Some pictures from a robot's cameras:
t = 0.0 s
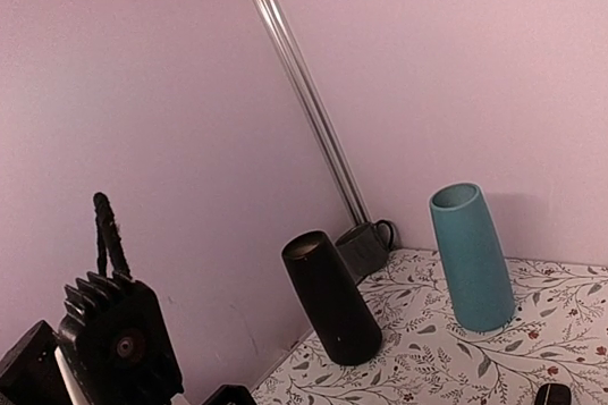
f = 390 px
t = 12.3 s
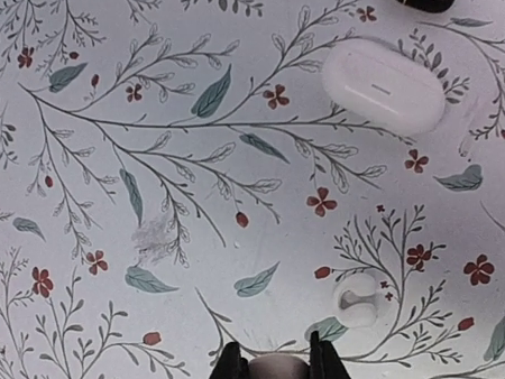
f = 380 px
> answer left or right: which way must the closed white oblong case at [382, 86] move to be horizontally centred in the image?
Left
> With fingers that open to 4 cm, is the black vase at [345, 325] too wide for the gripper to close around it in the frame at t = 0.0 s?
Yep
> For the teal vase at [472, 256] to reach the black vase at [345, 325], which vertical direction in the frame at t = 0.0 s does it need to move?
Down
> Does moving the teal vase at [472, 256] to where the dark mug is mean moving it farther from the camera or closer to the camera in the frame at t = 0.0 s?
Farther
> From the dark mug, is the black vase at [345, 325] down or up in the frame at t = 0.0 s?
Down
